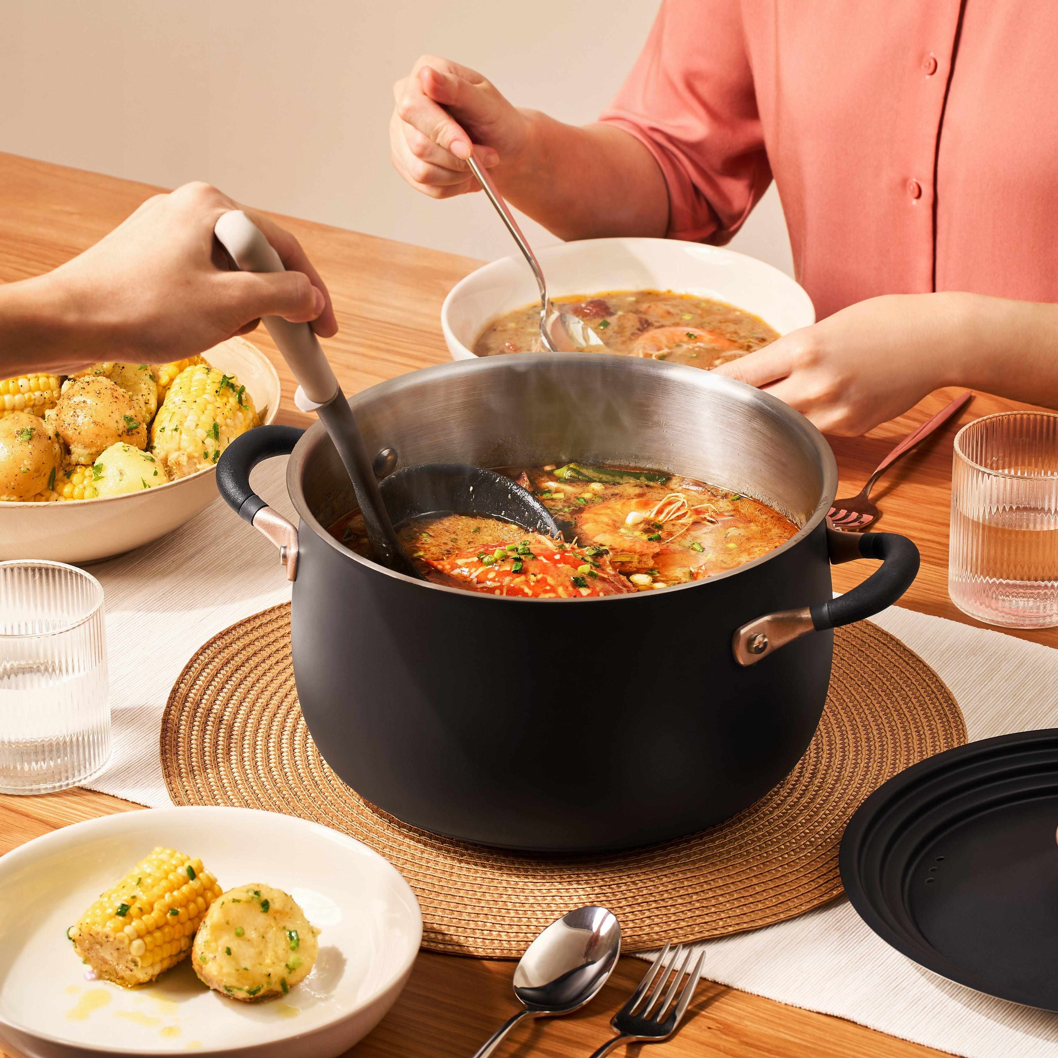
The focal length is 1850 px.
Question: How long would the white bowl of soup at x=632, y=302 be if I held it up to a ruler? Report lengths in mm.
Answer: 227 millimeters.

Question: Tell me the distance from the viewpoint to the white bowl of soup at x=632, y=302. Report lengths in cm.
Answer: 117 centimeters.

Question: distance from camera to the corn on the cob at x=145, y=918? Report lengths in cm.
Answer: 68 centimeters.

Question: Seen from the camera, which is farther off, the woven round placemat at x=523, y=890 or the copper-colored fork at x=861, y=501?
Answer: The copper-colored fork.

